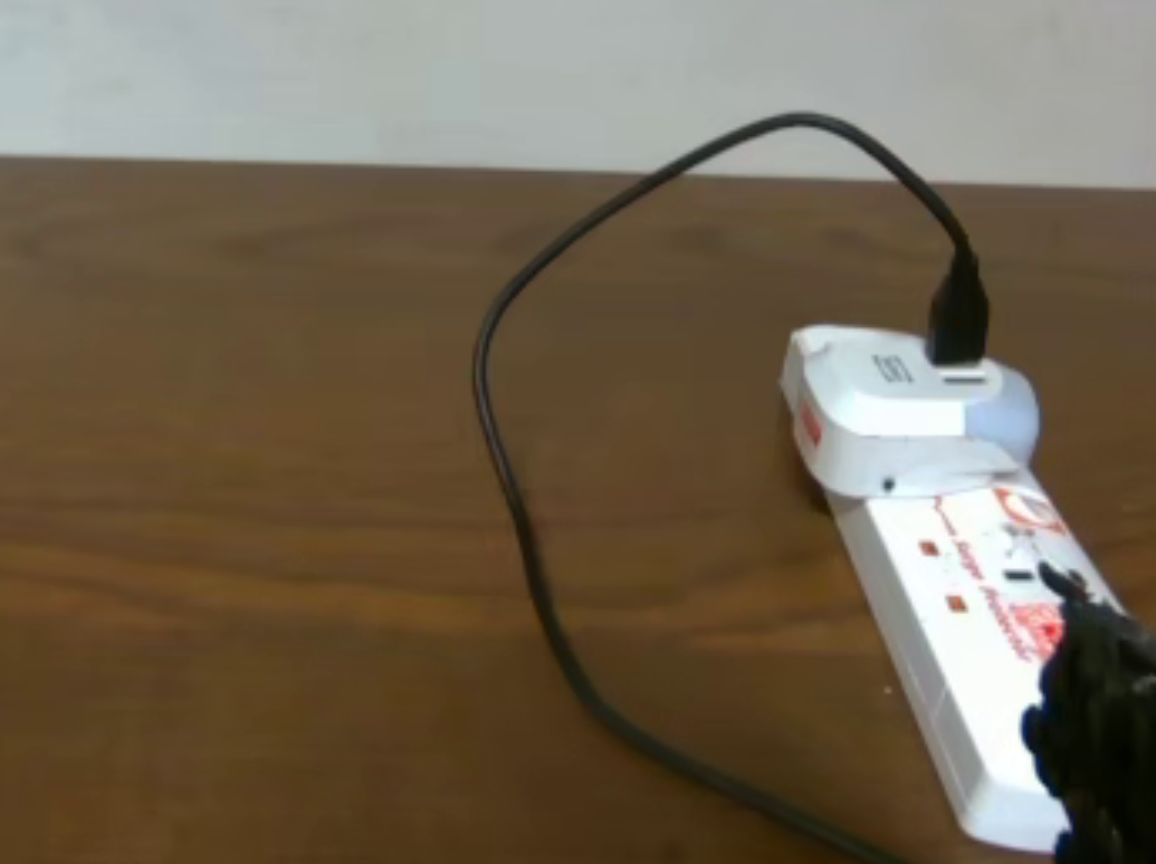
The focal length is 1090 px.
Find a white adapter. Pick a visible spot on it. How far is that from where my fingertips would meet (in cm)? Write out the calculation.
Where the fingertips would meet: pixel (466, 736), depth ≈ 9.5 cm
White adapter: pixel (916, 430), depth ≈ 33.0 cm
Ahead = object depth - fingertip depth = 33.0 - 9.5 = 23.5 cm
Right of the fingertips ≈ 13.6 cm
Down from the fingertips ≈ -0.6 cm
Total distance = sqrt(ahead^2 + right^2 + down^2) = sqrt(23.5^2 + 13.6^2 + (-0.6)^2) = 27.2 cm
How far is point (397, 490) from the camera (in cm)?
37.3
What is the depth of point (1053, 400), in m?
0.421
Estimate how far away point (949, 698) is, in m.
0.276
